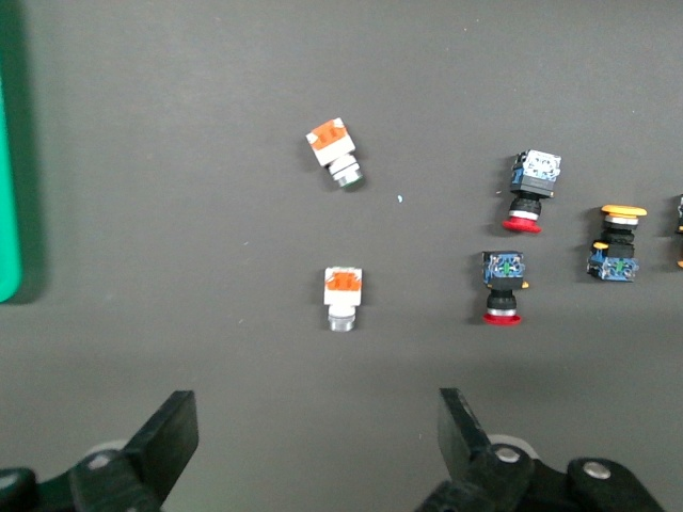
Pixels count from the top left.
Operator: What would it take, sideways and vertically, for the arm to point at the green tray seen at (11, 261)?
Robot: left: 327mm, up: 39mm
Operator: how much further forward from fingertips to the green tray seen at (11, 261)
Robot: 254mm
